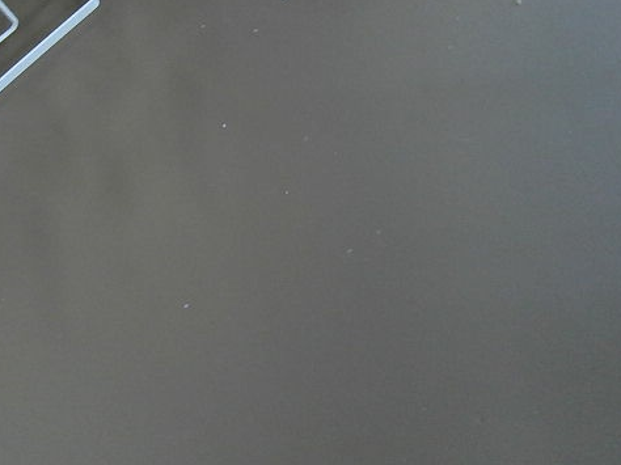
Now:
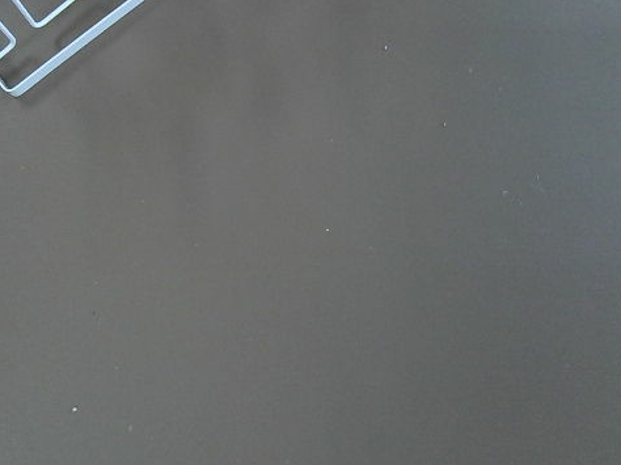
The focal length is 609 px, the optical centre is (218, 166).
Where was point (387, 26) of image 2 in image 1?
[223, 105]
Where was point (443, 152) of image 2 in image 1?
[287, 220]
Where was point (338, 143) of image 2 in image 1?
[187, 222]
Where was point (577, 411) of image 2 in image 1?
[435, 453]
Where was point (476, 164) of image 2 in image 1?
[318, 227]
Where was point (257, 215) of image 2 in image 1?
[115, 302]
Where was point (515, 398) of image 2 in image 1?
[377, 449]
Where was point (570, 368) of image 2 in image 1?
[425, 412]
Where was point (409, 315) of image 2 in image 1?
[269, 381]
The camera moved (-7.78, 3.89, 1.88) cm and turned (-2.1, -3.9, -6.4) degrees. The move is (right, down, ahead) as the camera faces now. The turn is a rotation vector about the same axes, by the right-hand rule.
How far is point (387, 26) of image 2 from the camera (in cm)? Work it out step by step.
Same point in image 1: (223, 105)
Lens distortion: small
Without the rotation = (223, 105) rotated by (2.1, 3.9, 6.4) degrees = (273, 85)
Shift in x = 273 - 387 = -114 px
Pixels from centre = 273 - 218 = 55 px
Depth = (focal length * move right - pixels from centre * move ahead) / shift = (609 * (-7.78) - 55 * 1.88) / (-114) = (-4738.02 - 103.4) / (-114) = -4841.42 / (-114) = 42.5 cm
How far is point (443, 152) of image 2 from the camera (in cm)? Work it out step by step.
Same point in image 1: (287, 220)
Lens distortion: small
Without the rotation = (287, 220) rotated by (2.1, 3.9, 6.4) degrees = (324, 208)
Shift in x = 324 - 443 = -119 px
Pixels from centre = 324 - 218 = 106 px
Depth = (focal length * move right - pixels from centre * move ahead) / shift = (609 * (-7.78) - 106 * 1.88) / (-119) = (-4738.02 - 199.28) / (-119) = -4937.3 / (-119) = 41.5 cm
